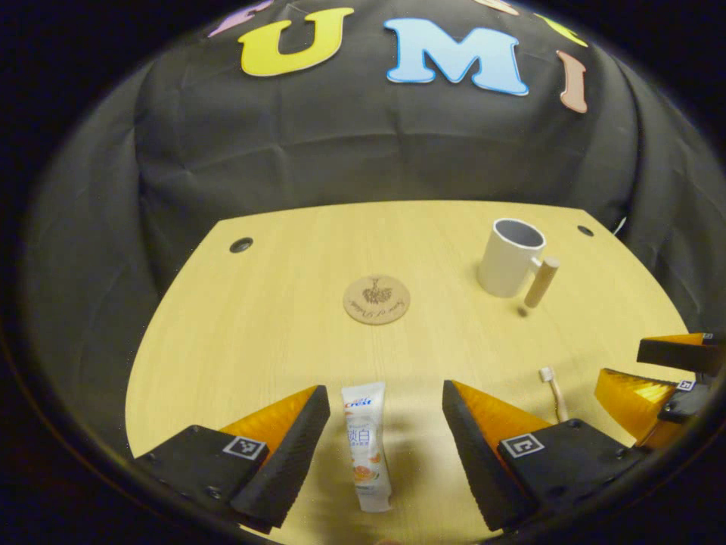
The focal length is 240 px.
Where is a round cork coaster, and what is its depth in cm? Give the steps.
Location: (376, 294)
Edges: (343, 299), (409, 299)
Apparent span = 409 - 343 = 66 px
True span ≈ 10.3 cm
Distance from the camera = focal length * true span / apparent span = 240 * 10.3 / 66 = 37.5 cm
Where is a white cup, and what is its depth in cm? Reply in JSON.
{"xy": [515, 244], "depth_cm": 30.3}
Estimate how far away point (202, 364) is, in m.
0.267
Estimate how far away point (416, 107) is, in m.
0.517
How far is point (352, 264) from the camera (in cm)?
45.4
